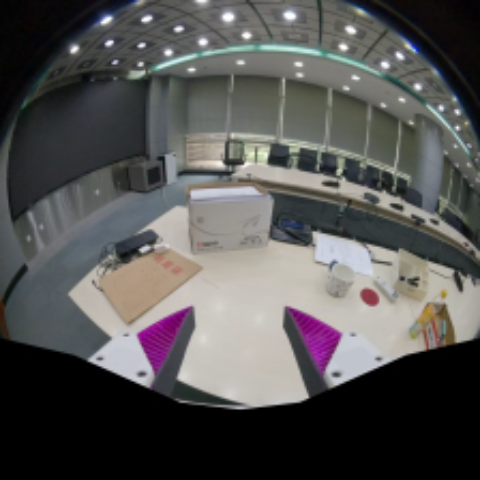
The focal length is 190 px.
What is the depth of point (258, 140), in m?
4.685
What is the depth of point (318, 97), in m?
3.721
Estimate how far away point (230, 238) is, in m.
0.730
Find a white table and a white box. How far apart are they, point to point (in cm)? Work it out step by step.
White table: at (236, 311), depth: about 51.5 cm
White box: at (230, 217), depth: about 67.9 cm
Gap in the image plane: about 29.0 cm
Depth gap = 67.9 - 51.5 = 16.4 cm
Straight-line distance = sqrt(gap in the image plane^2 + depth gap^2) = sqrt(29.0^2 + 16.4^2) = 33.3 cm
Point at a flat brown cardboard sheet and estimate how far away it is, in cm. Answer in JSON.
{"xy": [151, 283], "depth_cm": 56.9}
